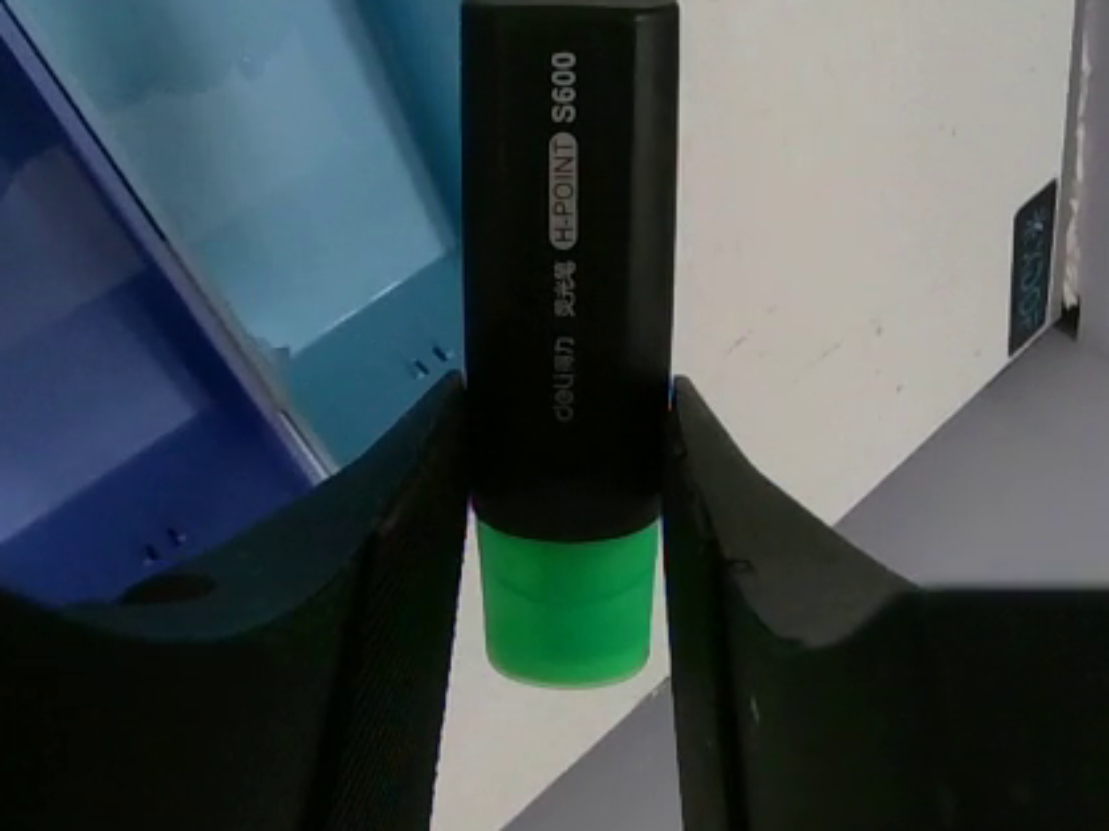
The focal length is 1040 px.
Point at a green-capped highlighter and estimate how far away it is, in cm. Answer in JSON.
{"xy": [571, 65], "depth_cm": 11.4}
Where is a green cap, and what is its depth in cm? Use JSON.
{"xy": [566, 601], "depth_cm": 14.0}
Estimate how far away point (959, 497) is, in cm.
59.2
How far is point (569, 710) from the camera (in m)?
0.46
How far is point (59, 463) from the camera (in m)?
0.25
